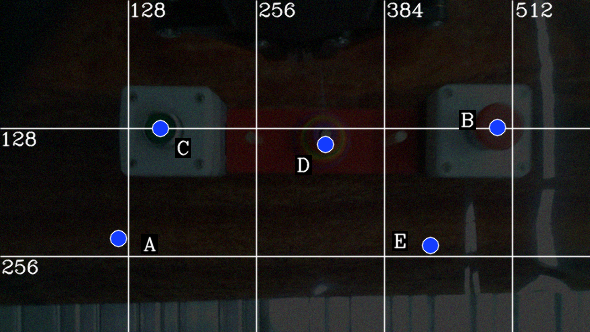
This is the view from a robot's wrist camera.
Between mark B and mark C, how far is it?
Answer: 9.7 in
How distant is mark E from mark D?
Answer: 6.0 in
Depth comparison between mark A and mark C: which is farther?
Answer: Mark A
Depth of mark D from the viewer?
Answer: 13.0 in
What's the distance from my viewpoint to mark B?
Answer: 11.7 in
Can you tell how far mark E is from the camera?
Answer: 15.6 in
